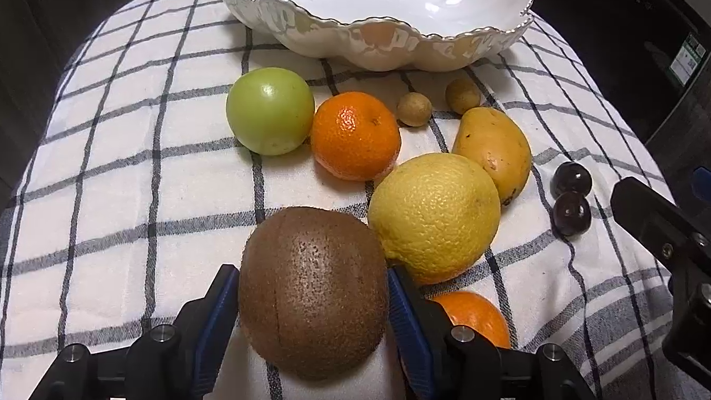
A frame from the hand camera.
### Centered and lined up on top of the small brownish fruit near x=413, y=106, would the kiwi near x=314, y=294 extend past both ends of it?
Yes

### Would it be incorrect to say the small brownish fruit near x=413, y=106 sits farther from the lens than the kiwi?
No

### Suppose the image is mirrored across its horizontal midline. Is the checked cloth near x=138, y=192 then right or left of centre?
Left

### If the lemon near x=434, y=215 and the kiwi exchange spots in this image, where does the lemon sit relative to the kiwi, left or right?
Left

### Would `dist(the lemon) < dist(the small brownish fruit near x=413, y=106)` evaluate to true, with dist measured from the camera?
Yes

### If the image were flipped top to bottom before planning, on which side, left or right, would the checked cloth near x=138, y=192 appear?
Left

